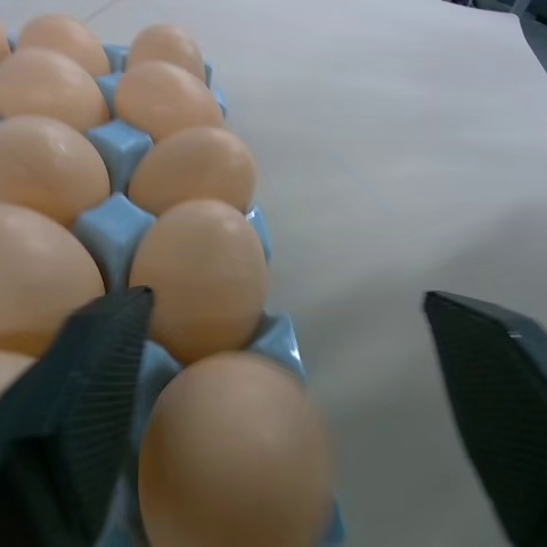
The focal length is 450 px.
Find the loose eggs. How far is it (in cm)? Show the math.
Location: (192, 168)
Edges: (134, 173), (254, 168)
Span in the image = sqrt((254 - 134)^2 + (173 - 168)^2) = 120 px
Real span: about 4.0 cm
Depth = focal length * real span / span in the image = 450 * 4.0 / 120 = 15.0 cm
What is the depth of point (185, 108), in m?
0.17
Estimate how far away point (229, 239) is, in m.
0.12
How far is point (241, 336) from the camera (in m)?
0.12
